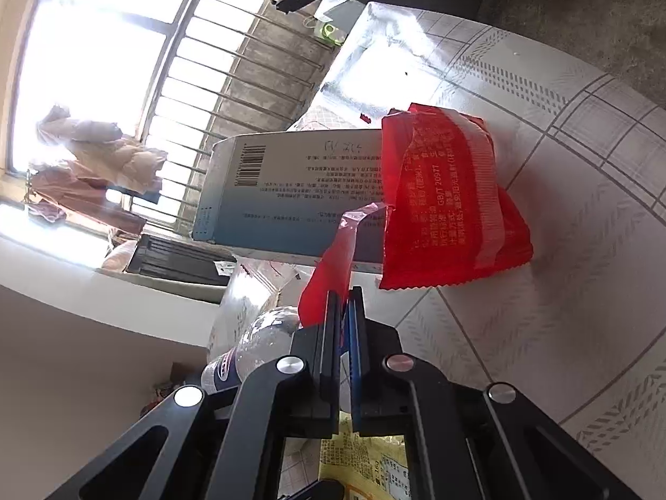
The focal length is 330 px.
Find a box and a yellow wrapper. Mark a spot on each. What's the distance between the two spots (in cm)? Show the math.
Box: pixel (274, 198), depth ≈ 17.4 cm
Yellow wrapper: pixel (369, 466), depth ≈ 13.6 cm
Difference in the image plane ≈ 14.9 cm
Depth difference = 17.4 − 13.6 = 3.8 cm
Total distance = √(difference in the image plane² + depth difference²) = √(14.9² + 3.8²) = 15.4 cm
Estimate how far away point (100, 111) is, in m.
1.92
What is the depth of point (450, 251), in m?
0.12
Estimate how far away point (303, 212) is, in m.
0.17
